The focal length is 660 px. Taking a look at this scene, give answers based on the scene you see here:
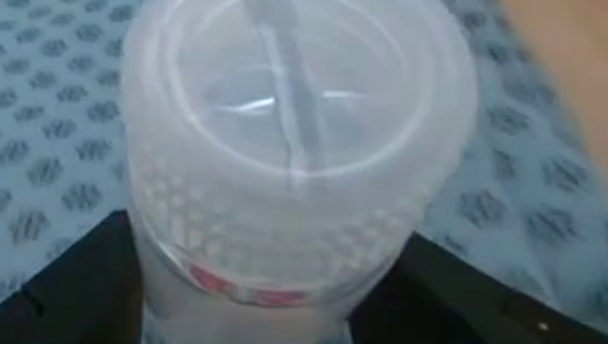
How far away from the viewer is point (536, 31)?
0.265 metres

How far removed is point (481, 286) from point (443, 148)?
24 mm

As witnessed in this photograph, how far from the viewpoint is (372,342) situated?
96mm

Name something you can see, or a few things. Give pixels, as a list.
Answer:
- clear-lidded bottle (295,124)

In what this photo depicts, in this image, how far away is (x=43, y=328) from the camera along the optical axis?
0.063m

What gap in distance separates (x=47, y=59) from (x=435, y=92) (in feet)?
0.536

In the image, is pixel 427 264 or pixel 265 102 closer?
pixel 265 102

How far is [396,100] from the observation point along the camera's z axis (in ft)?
0.221

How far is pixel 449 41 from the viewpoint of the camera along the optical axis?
2.74 inches

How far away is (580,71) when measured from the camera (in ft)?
0.812

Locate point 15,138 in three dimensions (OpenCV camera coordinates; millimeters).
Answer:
(-80, -9, 171)

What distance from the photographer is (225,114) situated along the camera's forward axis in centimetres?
6.4

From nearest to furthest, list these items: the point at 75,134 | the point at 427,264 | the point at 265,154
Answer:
the point at 265,154, the point at 427,264, the point at 75,134

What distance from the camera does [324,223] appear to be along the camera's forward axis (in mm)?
65

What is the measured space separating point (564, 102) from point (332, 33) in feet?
0.606

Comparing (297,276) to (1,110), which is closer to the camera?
(297,276)

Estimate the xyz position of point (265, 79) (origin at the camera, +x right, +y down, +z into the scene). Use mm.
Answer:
(-4, -9, 67)
